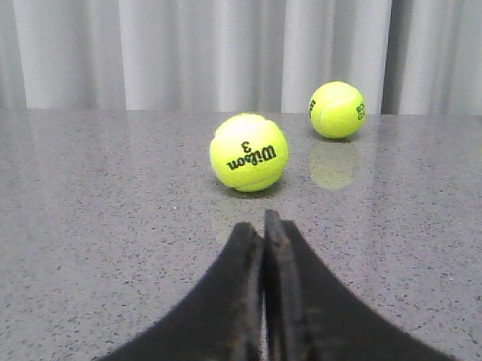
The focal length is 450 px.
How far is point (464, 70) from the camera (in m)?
0.679
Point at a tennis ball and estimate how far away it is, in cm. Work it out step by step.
Location: (247, 145)
Endpoints: (234, 187), (263, 117)
Apparent size = √((263 − 234)² + (187 − 117)²) = 76 px
Real size ≈ 6.5 cm
Depth = focal length × real size ÷ apparent size = 450 × 6.5 ÷ 76 = 38.5 cm
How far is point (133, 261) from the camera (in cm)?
29.4
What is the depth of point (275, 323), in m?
0.099
